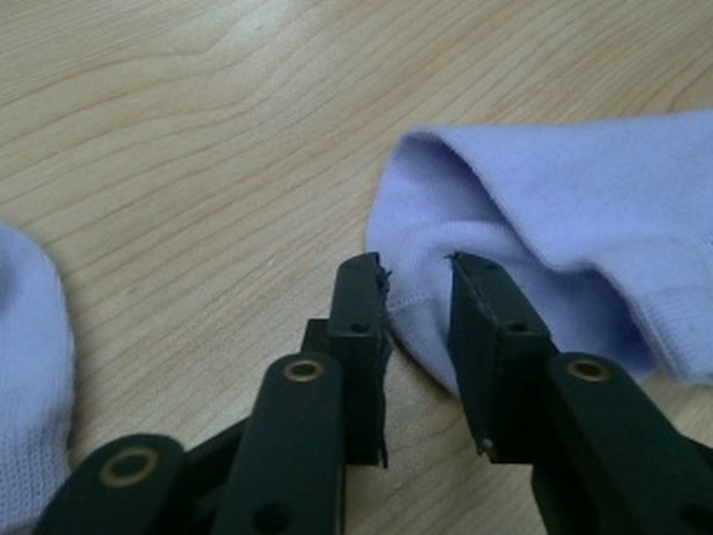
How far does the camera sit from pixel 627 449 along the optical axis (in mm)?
53

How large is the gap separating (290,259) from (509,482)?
0.228 ft

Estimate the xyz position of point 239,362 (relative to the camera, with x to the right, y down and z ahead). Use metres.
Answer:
(-0.026, 0.021, 0.107)

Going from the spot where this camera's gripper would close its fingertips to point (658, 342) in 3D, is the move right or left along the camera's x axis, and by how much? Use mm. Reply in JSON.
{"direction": "right", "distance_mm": 46}

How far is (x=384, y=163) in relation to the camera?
0.134 meters

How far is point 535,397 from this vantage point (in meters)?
0.072

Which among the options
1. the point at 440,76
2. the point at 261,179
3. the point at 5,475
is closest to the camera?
the point at 5,475

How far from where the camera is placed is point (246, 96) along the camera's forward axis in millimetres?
142

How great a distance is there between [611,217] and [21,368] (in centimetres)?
13.2

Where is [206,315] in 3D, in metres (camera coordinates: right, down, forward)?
(-0.034, 0.011, 0.111)

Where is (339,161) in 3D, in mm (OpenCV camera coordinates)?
(-5, -29, 134)

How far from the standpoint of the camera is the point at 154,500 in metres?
0.052

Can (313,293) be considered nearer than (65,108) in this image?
Yes

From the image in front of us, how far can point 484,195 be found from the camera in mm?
113

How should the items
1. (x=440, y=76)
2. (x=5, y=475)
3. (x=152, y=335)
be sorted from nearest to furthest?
(x=5, y=475), (x=152, y=335), (x=440, y=76)

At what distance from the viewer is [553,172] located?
0.114m

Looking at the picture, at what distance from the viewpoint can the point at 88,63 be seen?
0.145 meters

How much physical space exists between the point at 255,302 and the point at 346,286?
36mm

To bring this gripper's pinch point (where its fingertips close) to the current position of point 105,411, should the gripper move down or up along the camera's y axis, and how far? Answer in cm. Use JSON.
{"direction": "down", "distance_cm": 2.2}

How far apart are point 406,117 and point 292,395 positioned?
103 millimetres

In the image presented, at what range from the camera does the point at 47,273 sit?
109 mm

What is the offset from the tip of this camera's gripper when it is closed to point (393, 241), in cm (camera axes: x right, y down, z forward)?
(-0.4, -1.3, -1.2)

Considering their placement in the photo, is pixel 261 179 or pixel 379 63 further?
pixel 379 63

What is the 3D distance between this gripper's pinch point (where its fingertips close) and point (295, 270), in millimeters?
28

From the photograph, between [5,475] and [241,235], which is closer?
[5,475]

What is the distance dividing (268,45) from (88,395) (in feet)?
0.371

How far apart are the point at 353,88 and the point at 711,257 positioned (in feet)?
0.348
